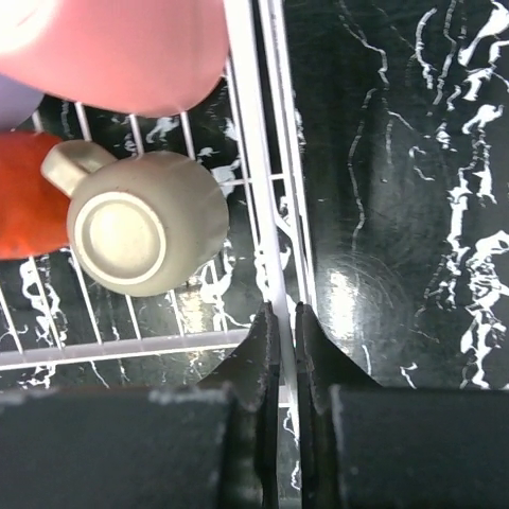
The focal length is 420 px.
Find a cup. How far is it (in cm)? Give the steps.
Position in the image: (147, 220)
Edges: (68, 213), (226, 233)
Apparent span = √((226 − 68)² + (233 − 213)²) = 159 px
True span ≈ 7.1 cm
Distance = focal length × true span ÷ apparent span = 420 × 7.1 ÷ 159 = 18.8 cm
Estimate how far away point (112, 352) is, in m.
0.30
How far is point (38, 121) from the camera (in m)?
0.26
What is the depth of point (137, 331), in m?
0.30
